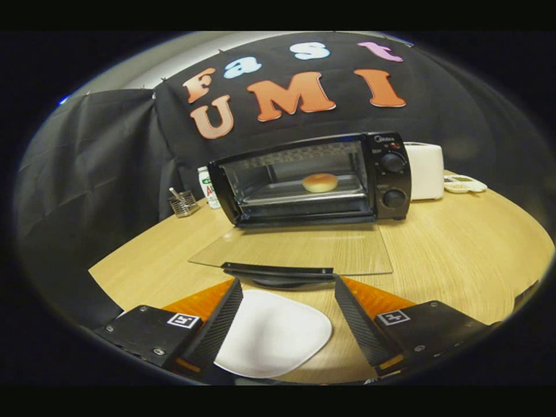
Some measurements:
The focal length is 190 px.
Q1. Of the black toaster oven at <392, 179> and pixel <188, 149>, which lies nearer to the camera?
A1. black toaster oven at <392, 179>

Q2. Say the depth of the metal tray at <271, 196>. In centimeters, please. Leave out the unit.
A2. 39.2

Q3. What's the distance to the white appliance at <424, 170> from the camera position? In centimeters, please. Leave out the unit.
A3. 31.6

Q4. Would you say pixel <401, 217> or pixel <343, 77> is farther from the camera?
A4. pixel <343, 77>

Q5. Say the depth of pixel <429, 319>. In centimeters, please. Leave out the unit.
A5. 5.4

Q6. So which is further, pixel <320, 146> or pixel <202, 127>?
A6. pixel <202, 127>

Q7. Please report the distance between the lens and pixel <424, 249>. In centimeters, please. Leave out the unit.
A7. 20.8

